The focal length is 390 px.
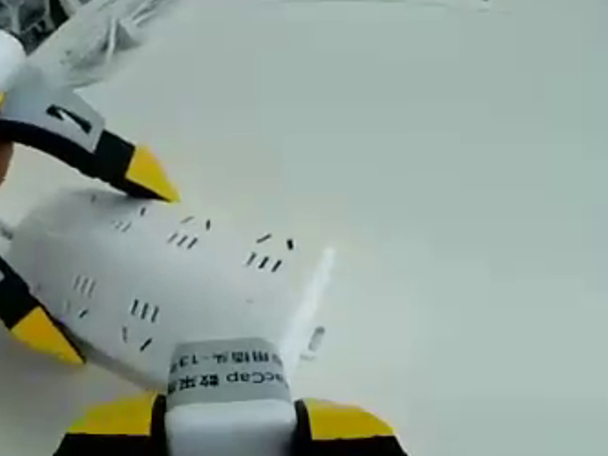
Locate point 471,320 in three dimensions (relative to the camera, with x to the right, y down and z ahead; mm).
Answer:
(80, 42, 166)

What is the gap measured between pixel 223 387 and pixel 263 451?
0.02 meters

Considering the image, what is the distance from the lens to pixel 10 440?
6.10 inches

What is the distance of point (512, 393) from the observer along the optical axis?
14.3cm

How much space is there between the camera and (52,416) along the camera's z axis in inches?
6.43

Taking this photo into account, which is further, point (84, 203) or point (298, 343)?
point (84, 203)

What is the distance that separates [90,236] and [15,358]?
10.3cm

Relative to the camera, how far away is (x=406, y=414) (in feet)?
0.49

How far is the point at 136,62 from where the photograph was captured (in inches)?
14.40

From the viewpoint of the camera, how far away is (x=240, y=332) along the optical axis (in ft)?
0.50

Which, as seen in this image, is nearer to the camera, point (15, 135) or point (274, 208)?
point (15, 135)

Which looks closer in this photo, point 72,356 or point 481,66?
point 72,356

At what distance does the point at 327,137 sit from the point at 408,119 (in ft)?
0.18

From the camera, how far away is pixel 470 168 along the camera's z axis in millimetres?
214

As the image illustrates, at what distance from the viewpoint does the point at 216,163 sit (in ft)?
0.82

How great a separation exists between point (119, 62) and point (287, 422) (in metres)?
0.43

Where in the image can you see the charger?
[227, 411]

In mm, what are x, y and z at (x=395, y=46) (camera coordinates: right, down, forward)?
(83, -151, 296)
